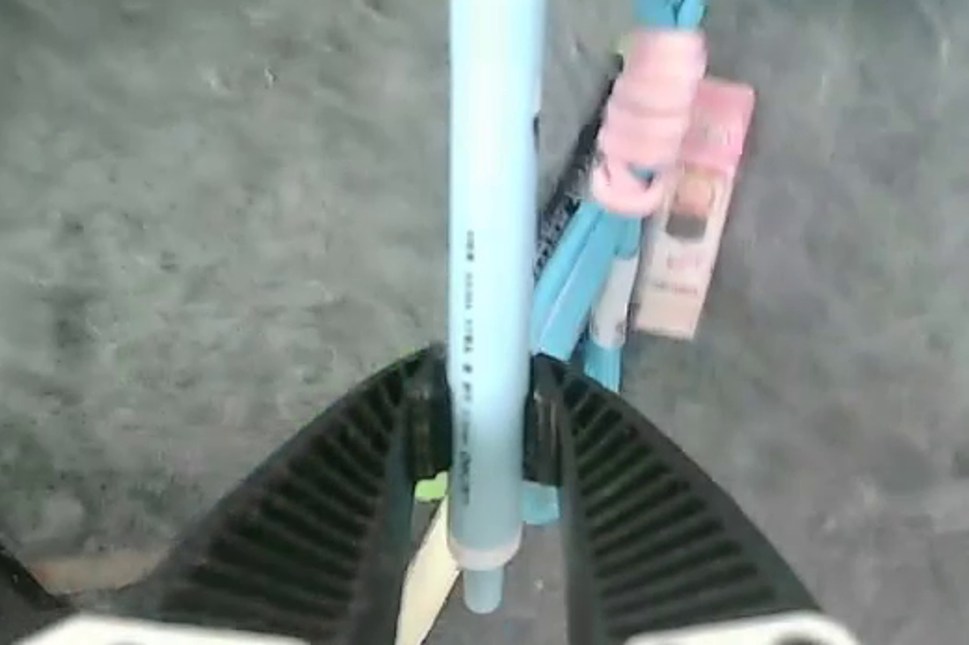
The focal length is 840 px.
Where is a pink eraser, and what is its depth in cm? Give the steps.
Position in the image: (685, 233)
Endpoints: (659, 333), (722, 81)
Span in pixels = sqrt((722 - 659)**2 + (333 - 81)**2) = 260 px
True span ~ 6.1 cm
Depth = focal length * true span / span in pixels = 840 * 6.1 / 260 = 19.7 cm
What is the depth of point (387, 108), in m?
0.197
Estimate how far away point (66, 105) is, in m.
0.187
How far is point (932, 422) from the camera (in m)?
0.230
